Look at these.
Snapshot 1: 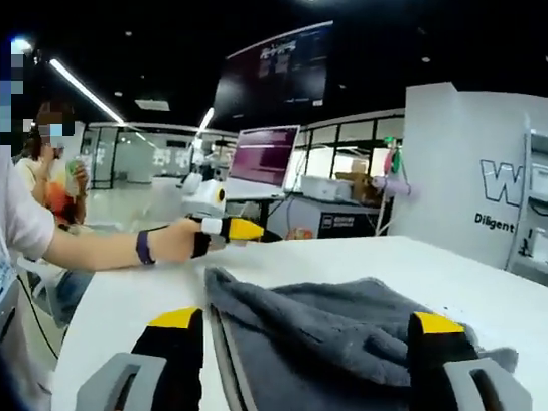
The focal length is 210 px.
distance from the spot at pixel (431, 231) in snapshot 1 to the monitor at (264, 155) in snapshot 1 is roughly 7.6 feet
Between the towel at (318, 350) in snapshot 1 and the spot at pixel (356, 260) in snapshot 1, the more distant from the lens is the spot at pixel (356, 260) in snapshot 1.
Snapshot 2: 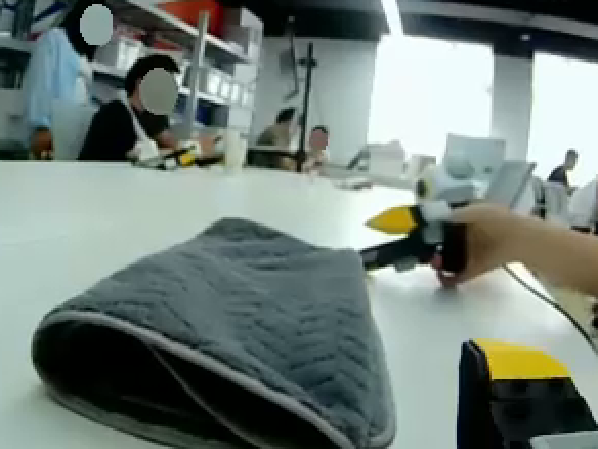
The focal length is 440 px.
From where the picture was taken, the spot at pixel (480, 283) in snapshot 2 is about 1.7 feet away.
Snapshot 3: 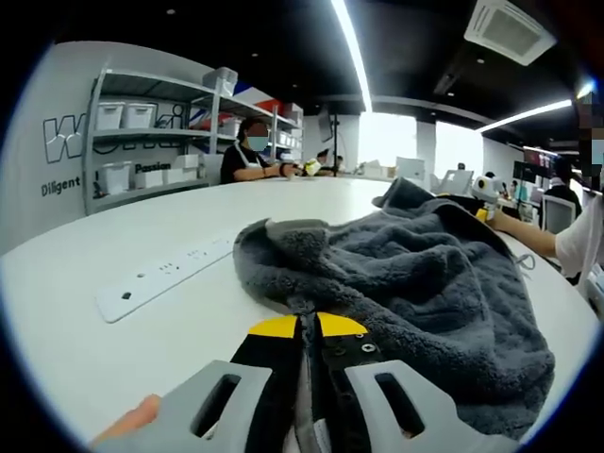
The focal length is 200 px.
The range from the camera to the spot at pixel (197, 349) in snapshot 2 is 0.5 feet.
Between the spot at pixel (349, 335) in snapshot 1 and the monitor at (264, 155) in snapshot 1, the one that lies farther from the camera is the monitor at (264, 155) in snapshot 1.
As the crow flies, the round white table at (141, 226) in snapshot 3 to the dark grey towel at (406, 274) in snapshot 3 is 1.4 feet.
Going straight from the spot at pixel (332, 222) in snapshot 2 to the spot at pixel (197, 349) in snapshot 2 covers 2.3 feet.
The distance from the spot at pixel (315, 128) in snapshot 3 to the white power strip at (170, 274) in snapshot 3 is 20.1 feet.
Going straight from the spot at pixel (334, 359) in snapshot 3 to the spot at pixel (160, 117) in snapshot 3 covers 9.6 feet.
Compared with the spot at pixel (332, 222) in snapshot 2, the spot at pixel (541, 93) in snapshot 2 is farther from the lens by 14.4 feet.
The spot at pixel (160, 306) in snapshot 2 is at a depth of 0.6 feet.
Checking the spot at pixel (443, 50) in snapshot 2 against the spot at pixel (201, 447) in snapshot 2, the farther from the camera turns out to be the spot at pixel (443, 50) in snapshot 2.
